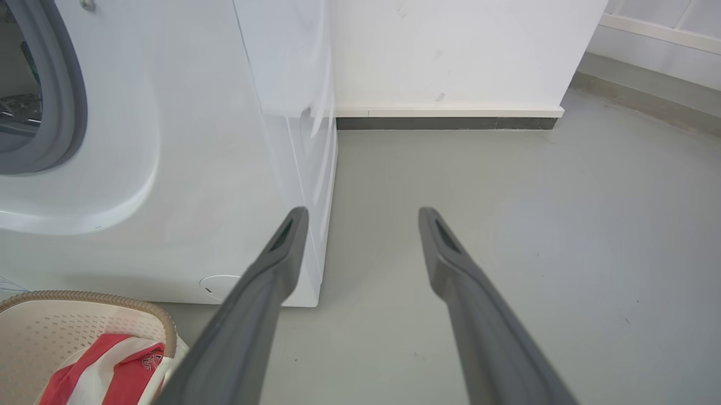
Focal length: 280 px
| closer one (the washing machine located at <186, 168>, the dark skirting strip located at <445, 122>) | The washing machine |
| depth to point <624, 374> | 41 centimetres |
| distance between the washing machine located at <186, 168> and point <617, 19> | 159 centimetres |
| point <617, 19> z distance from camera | 105 centimetres |
